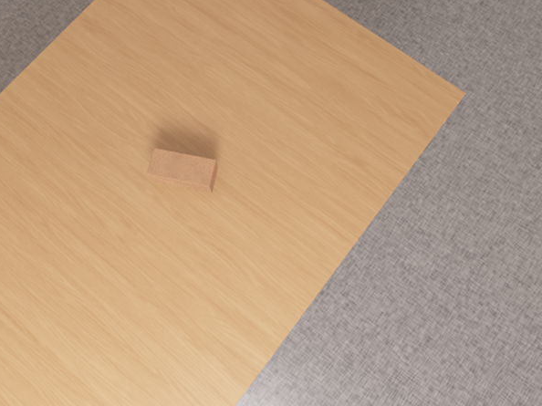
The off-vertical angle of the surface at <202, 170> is 90 deg.
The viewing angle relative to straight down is 13 deg.
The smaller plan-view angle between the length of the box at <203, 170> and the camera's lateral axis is 11 deg.
